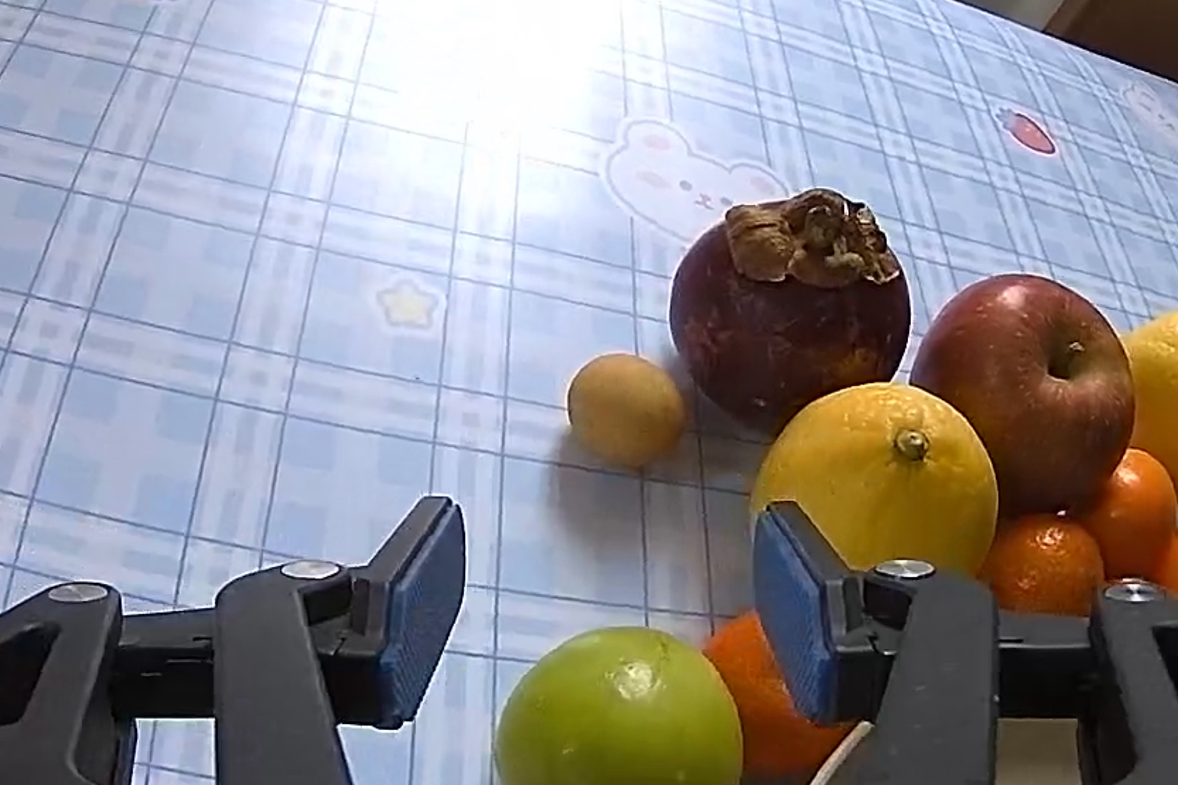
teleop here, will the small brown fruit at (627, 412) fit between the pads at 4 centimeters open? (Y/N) Y
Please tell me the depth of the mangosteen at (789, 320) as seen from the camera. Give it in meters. Around 0.241 meters.
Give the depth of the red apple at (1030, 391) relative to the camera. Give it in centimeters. Roughly 24.6 centimeters from the viewpoint.
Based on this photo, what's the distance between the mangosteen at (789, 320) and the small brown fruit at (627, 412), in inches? They're about 1.7 inches apart.
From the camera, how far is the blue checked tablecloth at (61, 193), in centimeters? Depth: 24.4 centimeters.
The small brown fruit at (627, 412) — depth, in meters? Looks like 0.242 meters.
